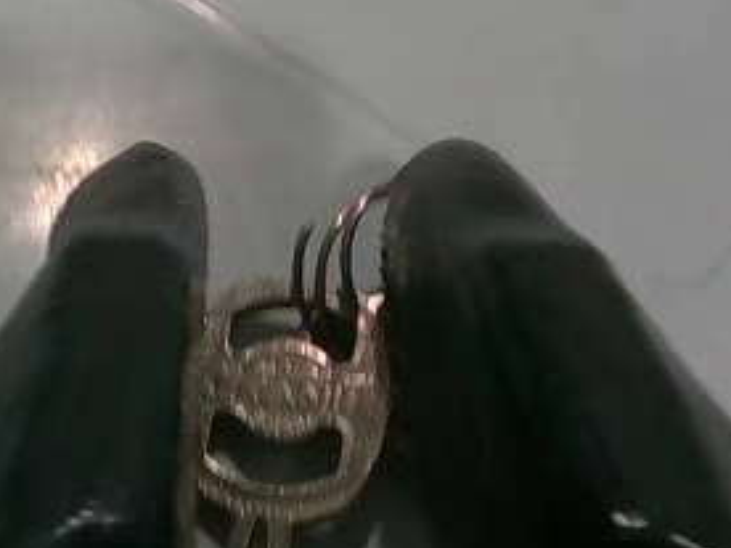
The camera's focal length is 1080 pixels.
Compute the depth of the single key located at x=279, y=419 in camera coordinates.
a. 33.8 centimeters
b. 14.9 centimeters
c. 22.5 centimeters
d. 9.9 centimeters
d. 9.9 centimeters
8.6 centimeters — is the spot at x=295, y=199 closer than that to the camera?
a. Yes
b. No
b. No
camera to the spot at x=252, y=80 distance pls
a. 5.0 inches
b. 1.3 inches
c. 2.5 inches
a. 5.0 inches
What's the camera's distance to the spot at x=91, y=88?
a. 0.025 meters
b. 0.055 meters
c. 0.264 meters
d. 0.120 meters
d. 0.120 meters
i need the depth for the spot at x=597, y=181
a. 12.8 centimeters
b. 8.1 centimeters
a. 12.8 centimeters
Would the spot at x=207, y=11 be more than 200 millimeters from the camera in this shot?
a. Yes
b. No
b. No
